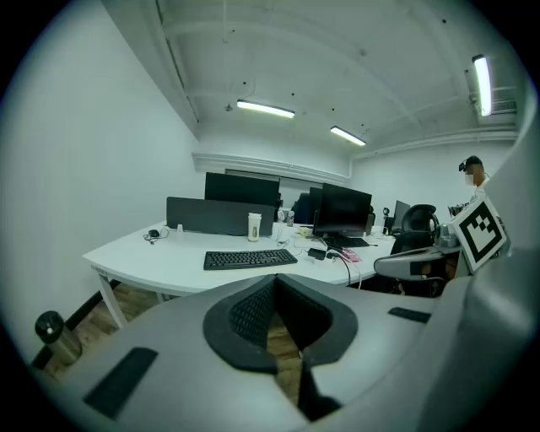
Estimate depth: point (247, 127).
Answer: 335.5 centimetres.
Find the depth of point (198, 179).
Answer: The depth is 341.0 centimetres.
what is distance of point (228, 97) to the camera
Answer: It's about 234.8 centimetres away.
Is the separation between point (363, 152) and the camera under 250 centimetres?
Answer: no
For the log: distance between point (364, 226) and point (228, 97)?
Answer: It comes to 371.2 centimetres.
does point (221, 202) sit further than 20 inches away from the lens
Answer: yes
